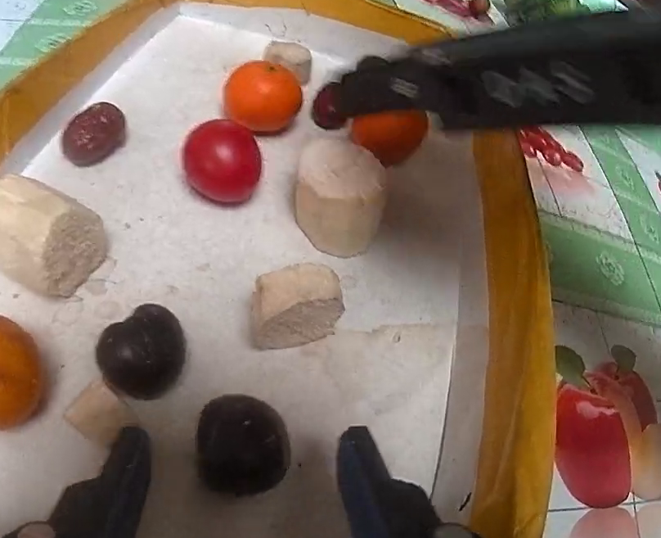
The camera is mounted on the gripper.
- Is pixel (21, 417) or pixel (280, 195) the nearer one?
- pixel (21, 417)
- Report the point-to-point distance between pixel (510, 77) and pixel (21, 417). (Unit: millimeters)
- 141 mm
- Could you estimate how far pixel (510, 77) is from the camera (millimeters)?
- 91 mm
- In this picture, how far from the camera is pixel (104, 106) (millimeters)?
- 180 mm
